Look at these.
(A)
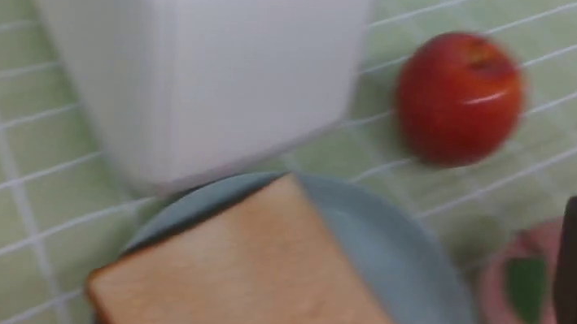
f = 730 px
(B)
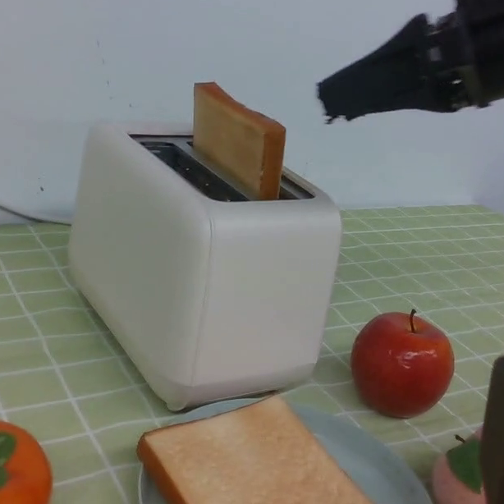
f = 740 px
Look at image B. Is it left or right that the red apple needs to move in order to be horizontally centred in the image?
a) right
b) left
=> b
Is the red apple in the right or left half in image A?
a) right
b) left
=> a
